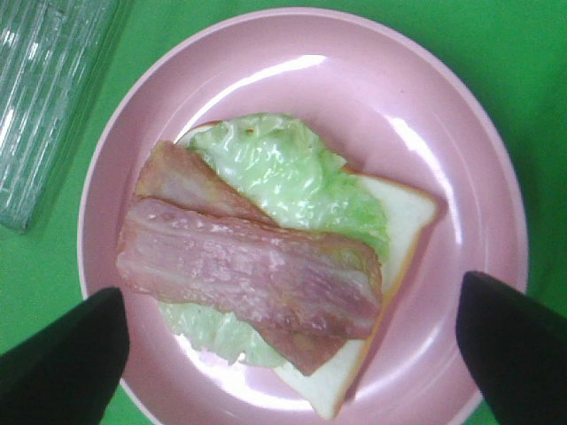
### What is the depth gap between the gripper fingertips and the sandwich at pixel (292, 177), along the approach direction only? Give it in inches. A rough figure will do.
4 inches

